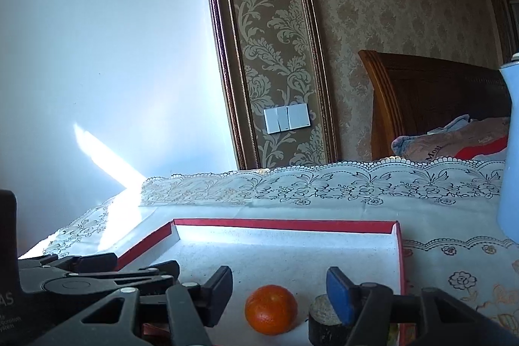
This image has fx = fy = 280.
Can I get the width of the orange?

4.3 centimeters

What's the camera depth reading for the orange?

21.0 centimeters

